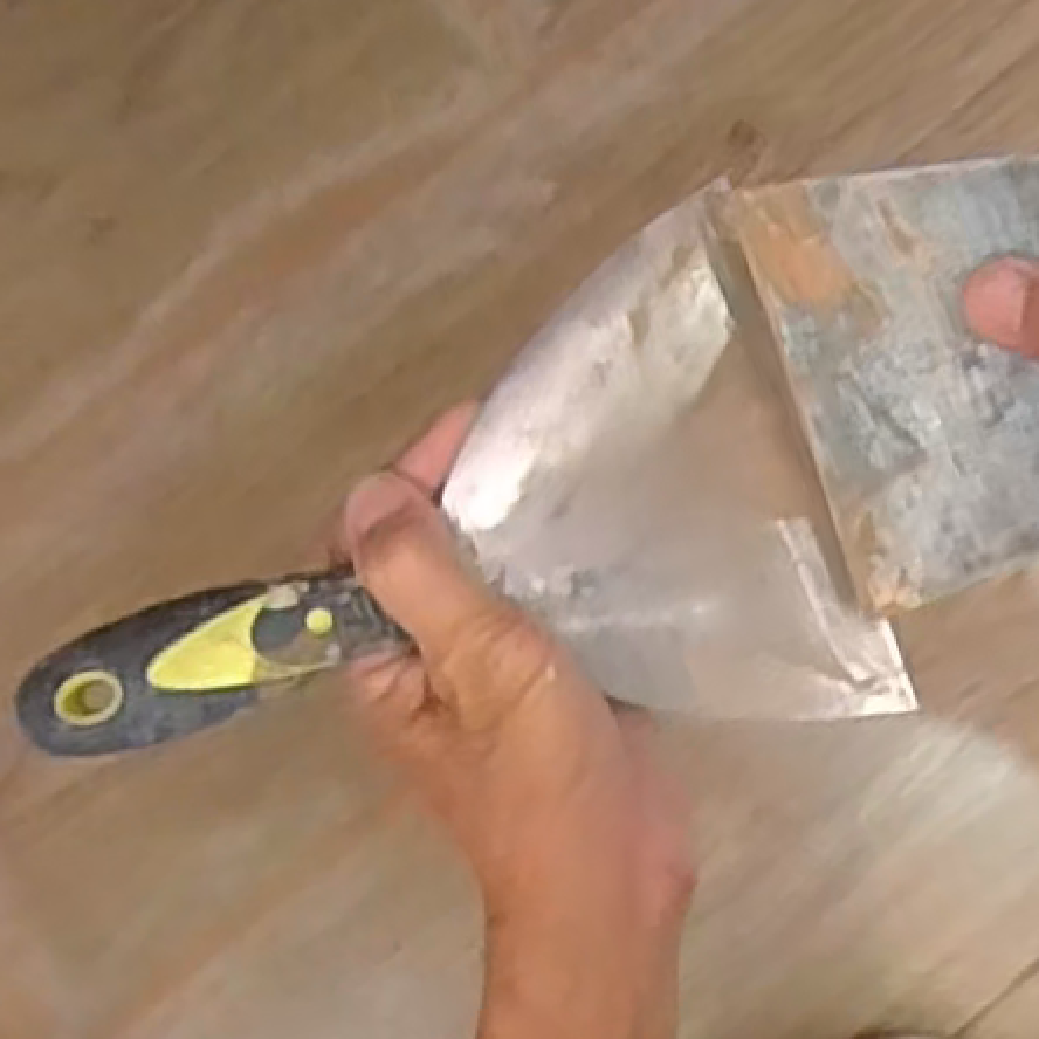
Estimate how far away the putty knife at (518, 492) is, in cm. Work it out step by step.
Edges: (13, 695), (915, 695)
Real span parallel to the image plane ≈ 22.8 cm
Span in pixels = 915 - 13 = 902 px
Focal length ≈ 1500 px
Distance from the camera = focal length · real span / span in pixels = 1500 · 22.8 / 902 = 37.9 cm
